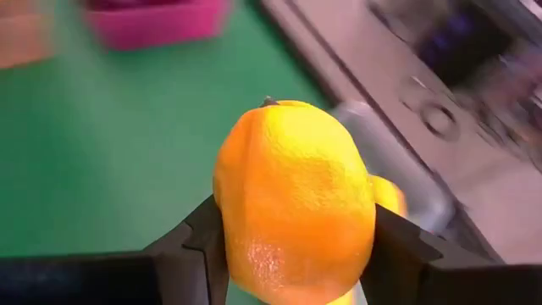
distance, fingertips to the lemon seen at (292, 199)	3.5 centimeters
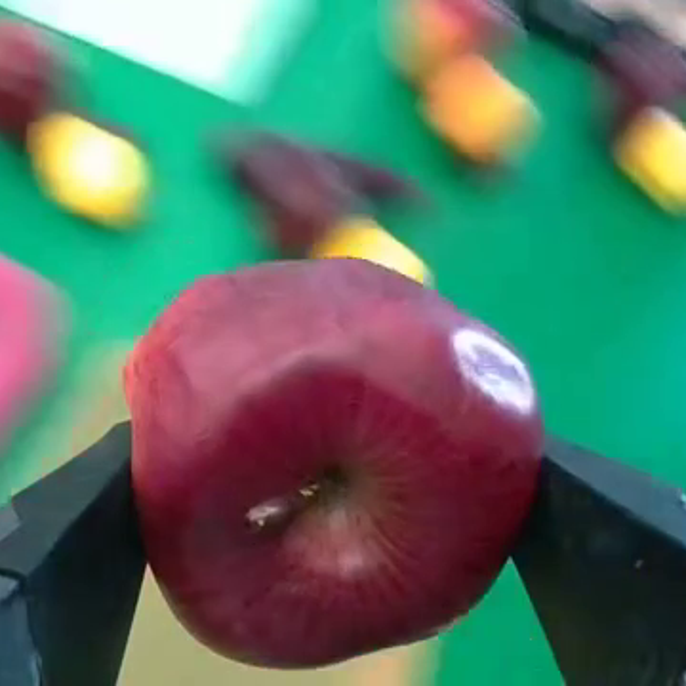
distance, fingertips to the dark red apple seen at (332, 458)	3.2 centimeters
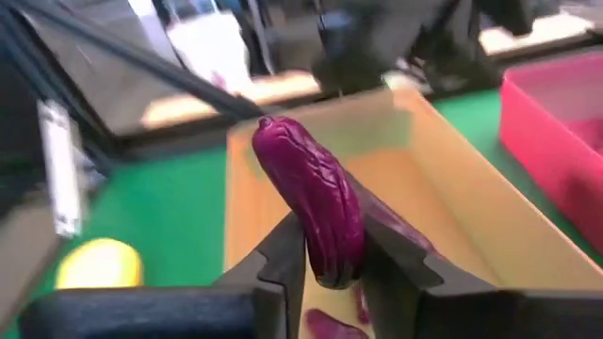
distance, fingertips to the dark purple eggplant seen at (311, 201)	2.6 centimeters
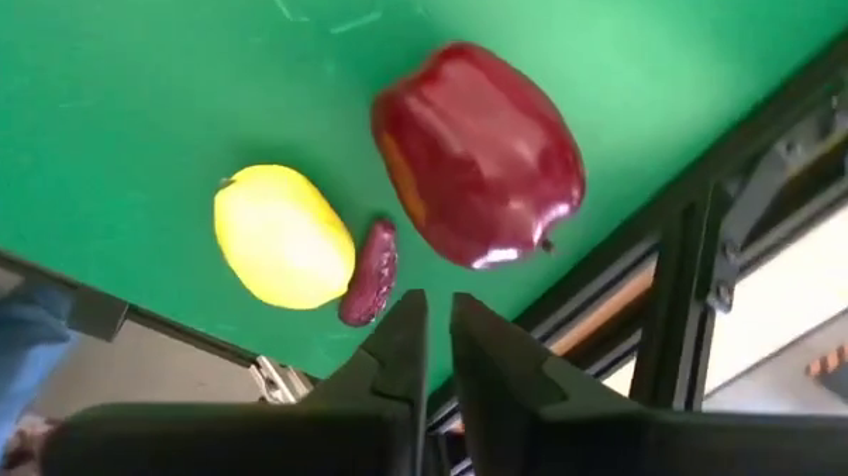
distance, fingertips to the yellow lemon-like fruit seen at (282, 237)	9.2 centimeters
